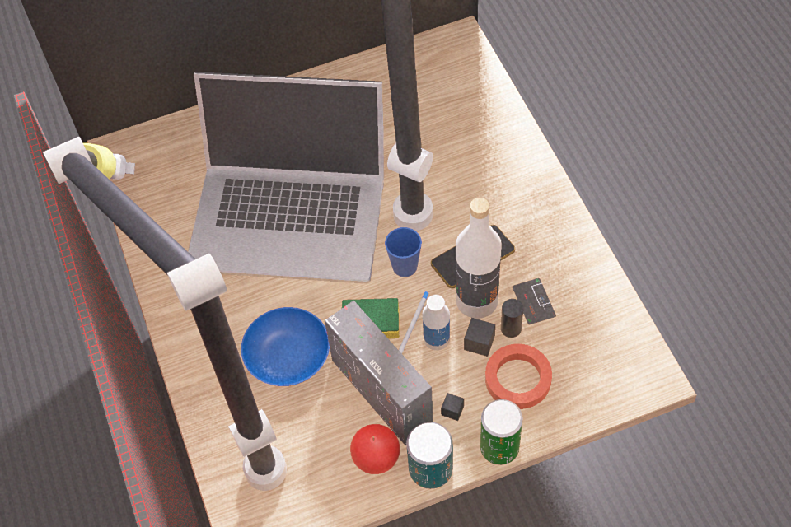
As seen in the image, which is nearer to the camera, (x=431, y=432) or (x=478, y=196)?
(x=431, y=432)

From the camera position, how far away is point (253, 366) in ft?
6.870

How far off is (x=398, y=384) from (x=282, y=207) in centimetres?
51.6

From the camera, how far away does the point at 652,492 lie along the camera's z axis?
2.794 meters

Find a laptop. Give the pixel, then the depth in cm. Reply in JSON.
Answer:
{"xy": [290, 175], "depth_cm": 231.9}

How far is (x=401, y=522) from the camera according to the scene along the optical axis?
2.782 meters

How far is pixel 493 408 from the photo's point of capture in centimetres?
192.0

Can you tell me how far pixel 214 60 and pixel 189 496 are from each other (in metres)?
1.075

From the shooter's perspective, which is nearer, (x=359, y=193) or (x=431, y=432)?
(x=431, y=432)

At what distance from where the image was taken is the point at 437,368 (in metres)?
2.098

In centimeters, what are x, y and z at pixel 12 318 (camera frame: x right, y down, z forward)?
(-99.6, 14.3, 312.0)

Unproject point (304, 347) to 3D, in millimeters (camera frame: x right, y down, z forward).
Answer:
(-161, 150, 2127)

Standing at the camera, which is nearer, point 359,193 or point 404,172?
point 404,172

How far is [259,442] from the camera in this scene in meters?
1.857

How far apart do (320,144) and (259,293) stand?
309mm

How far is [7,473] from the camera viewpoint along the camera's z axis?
289.1 centimetres

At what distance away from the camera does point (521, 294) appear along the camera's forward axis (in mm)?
2169

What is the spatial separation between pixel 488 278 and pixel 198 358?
534 mm
